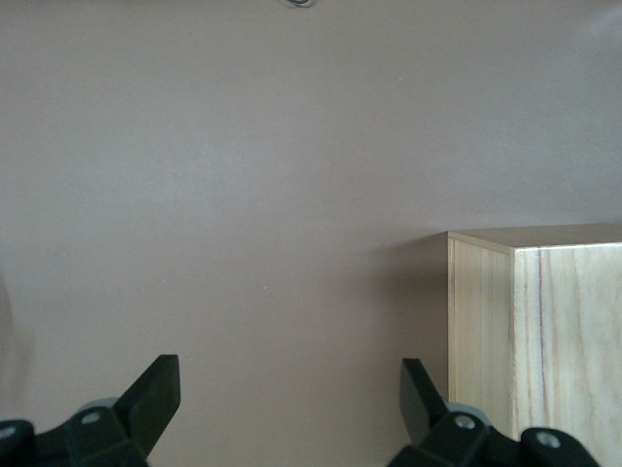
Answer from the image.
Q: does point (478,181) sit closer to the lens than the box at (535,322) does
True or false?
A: false
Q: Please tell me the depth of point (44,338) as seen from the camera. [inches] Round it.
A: 26
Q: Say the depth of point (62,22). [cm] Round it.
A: 60
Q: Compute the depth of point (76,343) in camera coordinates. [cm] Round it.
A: 65
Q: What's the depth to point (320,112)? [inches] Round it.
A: 24
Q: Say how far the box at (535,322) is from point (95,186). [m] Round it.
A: 0.67
